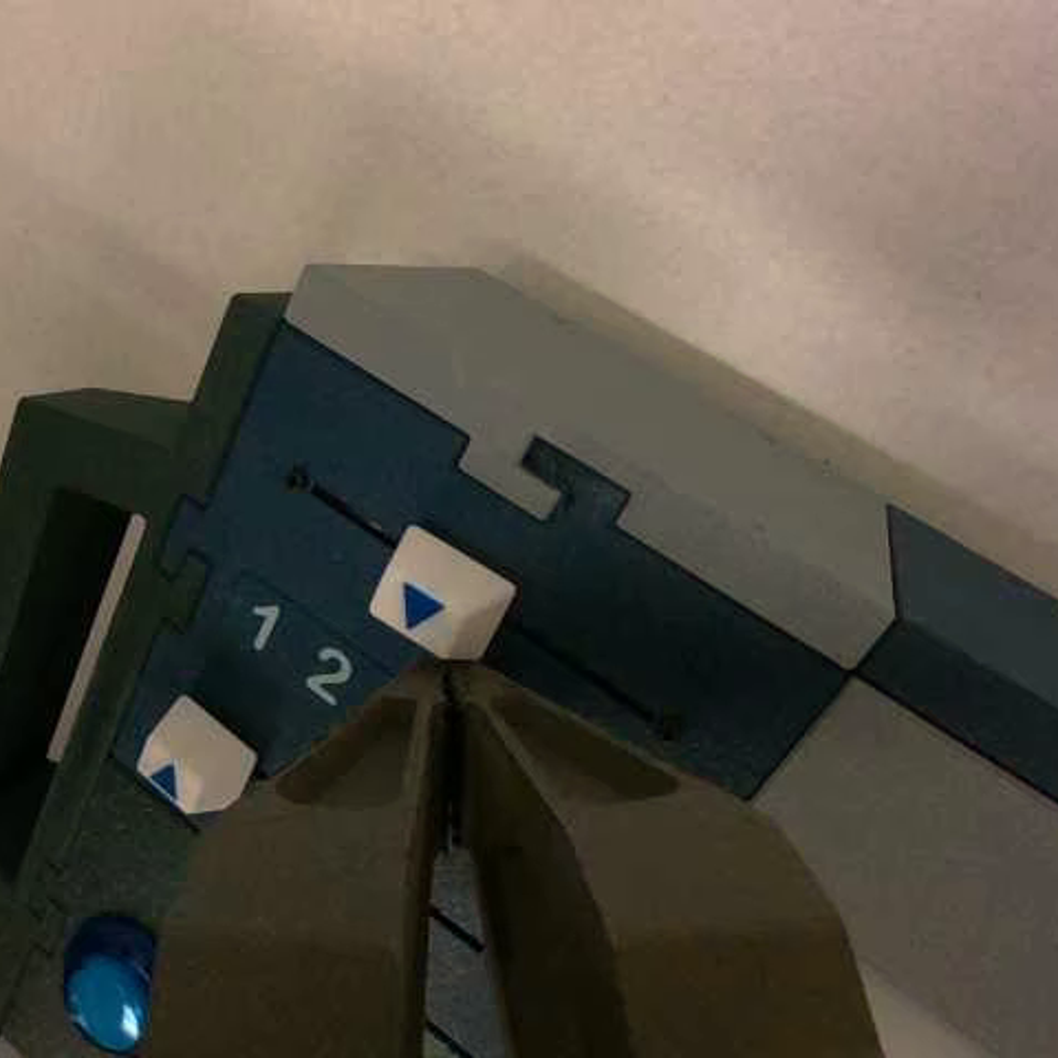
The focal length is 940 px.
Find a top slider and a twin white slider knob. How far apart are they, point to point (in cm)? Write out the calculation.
Top slider: at (441, 598), depth ~ 14.1 cm
Twin white slider knob: at (195, 757), depth ~ 17.3 cm
Gap in the image plane ~ 5.4 cm
Depth gap = 17.3 - 14.1 = 3.2 cm
Straight-line distance = sqrt(gap in the image plane**2 + depth gap**2) = sqrt(5.4**2 + 3.2**2) = 6.3 cm
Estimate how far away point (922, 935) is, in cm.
13.1
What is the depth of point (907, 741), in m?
0.13
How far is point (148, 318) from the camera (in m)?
0.28
